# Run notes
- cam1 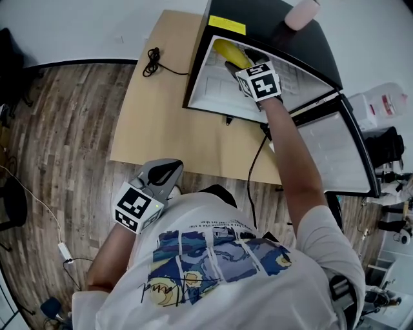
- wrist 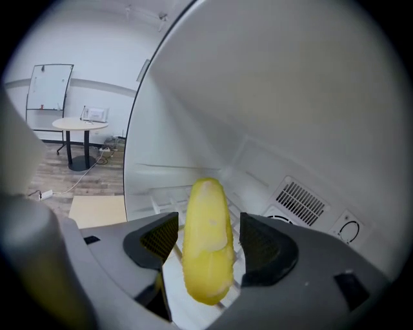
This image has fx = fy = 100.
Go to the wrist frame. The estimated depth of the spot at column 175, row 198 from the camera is 14.7 cm.
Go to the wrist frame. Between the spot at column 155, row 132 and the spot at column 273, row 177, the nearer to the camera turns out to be the spot at column 155, row 132.
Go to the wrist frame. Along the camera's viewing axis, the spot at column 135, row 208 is 13.2 cm out.
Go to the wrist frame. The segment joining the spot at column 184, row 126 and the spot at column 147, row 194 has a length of 11.5 cm.
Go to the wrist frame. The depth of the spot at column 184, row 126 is 11.3 cm.
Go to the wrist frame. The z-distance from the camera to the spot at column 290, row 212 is 12.8 cm.
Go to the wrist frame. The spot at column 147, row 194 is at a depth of 13.2 cm.
